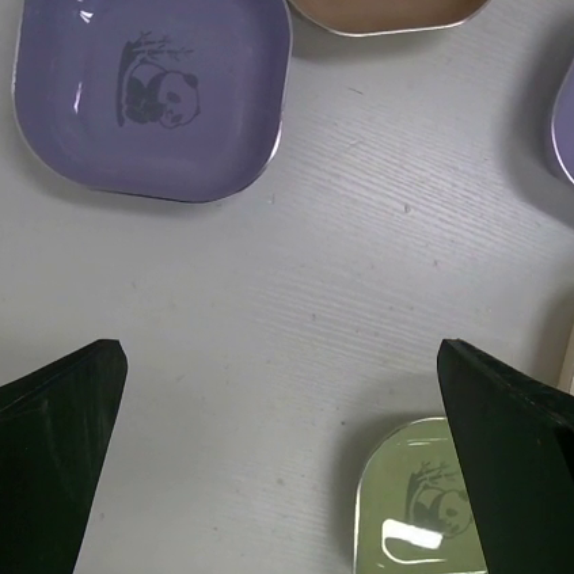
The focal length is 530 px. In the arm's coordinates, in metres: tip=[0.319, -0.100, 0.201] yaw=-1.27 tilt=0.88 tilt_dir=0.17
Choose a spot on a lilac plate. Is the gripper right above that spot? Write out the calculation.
Lilac plate: pixel (149, 73)
Spot straight below the gripper: (242, 311)
Gap right in the image ≈ -0.055 m
Gap up in the image ≈ 0.144 m
Image right, in the arm's axes = (cos(yaw), sin(yaw)) = (cos(-1.27), sin(-1.27)) = (0.296, -0.955)
Image up, in the arm's axes = (-sin(yaw), cos(yaw)) = (0.955, 0.296)
Move = gap right * image right + gap up * image up = -0.055 * (0.296, -0.955) + 0.144 * (0.955, 0.296) = (0.121, 0.095) m
Goal = tip + move = (0.319, -0.100) + (0.121, 0.095) = (0.440, -0.005) m
Distance to move = sqrt(0.121^2 + 0.095^2) = 0.154 m
Lined up (within 0.02 m)? 0.154 >= 0.02, so no
